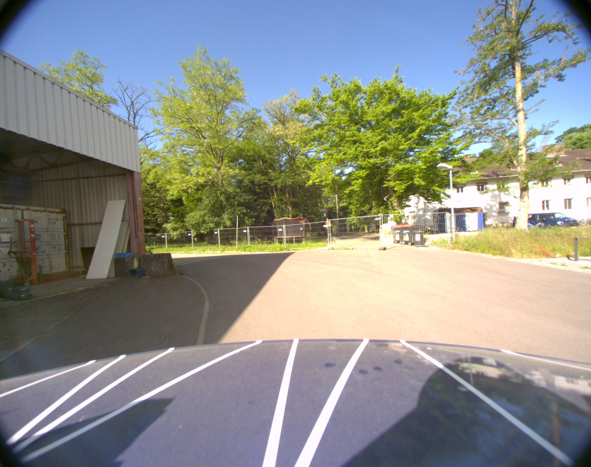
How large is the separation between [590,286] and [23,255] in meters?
15.6

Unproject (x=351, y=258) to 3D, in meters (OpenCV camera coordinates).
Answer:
(2.88, 1.21, 10.93)

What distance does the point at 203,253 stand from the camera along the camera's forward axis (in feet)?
60.8

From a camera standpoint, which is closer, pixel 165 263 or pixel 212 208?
pixel 165 263

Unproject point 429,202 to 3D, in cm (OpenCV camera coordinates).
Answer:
(1216, -302, 1893)

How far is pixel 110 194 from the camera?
8059mm

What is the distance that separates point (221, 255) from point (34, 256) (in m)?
10.1

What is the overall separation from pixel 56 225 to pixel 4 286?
236cm

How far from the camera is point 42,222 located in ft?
24.1

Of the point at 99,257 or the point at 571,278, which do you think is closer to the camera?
the point at 571,278

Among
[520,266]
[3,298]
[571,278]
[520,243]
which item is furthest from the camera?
[520,243]

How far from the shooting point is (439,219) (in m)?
21.9

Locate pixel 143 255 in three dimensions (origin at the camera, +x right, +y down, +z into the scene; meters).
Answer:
(-6.00, 0.78, 8.16)

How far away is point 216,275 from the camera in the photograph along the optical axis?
27.2 ft

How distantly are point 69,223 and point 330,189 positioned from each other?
680 inches

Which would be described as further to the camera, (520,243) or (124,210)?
(520,243)

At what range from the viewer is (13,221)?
6.61 meters

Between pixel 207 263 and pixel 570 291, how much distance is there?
1316 cm

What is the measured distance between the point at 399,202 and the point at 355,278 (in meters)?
14.7

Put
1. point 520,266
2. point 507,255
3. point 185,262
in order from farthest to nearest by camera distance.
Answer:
point 185,262, point 507,255, point 520,266

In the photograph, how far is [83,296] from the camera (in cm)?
568

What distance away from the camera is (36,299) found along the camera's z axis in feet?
18.2

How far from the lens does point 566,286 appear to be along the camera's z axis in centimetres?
510
